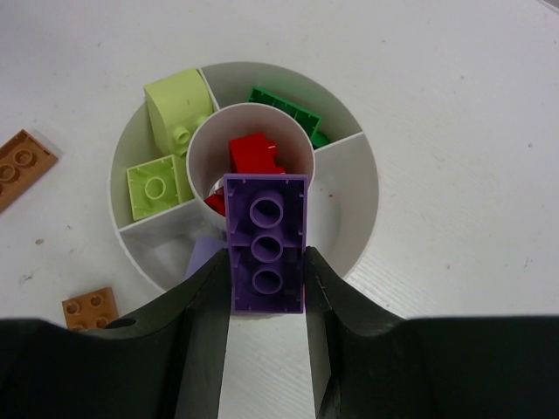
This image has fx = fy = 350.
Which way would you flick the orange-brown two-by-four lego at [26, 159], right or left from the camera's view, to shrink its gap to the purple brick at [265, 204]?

right

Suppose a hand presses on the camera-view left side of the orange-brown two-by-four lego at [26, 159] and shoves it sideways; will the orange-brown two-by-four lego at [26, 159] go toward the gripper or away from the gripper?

toward the gripper

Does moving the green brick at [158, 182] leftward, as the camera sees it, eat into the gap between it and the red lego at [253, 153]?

no

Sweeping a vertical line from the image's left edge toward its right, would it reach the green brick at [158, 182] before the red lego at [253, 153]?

yes

